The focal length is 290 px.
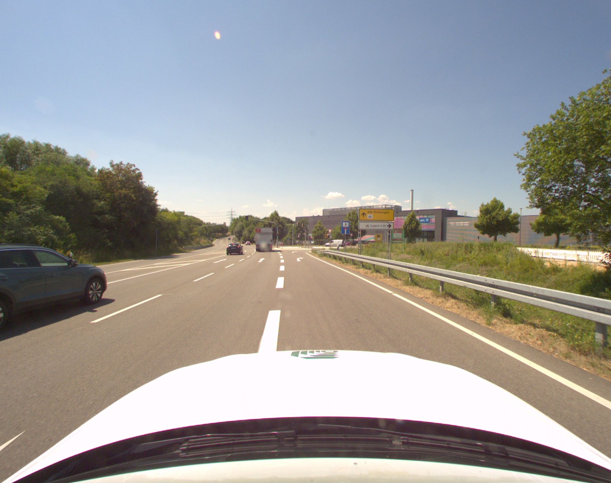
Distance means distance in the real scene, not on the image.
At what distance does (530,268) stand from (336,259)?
11.3 metres

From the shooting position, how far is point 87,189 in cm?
2683

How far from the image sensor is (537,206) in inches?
464

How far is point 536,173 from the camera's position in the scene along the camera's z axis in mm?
11955

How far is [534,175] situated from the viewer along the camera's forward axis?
11.7m

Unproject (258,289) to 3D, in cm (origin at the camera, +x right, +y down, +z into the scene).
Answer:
(-152, 155, 948)

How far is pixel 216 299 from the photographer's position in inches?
312

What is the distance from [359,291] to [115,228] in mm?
33551

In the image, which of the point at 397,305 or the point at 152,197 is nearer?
the point at 397,305

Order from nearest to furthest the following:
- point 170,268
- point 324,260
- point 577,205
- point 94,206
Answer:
point 577,205
point 170,268
point 324,260
point 94,206

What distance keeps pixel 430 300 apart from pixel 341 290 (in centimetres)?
277

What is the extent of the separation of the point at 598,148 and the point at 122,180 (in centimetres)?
3568

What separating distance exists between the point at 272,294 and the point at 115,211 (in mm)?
32165

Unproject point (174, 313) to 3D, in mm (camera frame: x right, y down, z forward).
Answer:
(-2856, 1548, 6414)

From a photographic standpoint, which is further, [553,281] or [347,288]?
[553,281]

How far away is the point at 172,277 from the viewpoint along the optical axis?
531 inches

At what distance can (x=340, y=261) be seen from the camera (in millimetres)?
20001

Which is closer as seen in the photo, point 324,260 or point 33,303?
point 33,303

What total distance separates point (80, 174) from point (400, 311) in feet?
137

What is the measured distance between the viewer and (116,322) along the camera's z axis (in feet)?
18.9

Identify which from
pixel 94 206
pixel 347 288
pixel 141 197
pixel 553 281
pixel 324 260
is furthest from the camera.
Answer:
pixel 141 197

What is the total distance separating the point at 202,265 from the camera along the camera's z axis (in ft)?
67.6

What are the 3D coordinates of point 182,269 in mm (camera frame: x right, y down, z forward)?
(-7273, 1665, 17332)
